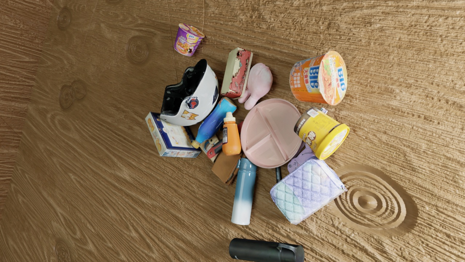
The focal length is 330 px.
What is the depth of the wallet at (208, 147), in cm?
126.9
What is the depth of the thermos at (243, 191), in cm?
112.5
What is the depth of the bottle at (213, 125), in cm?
122.3
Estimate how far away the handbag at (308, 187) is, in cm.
97.4
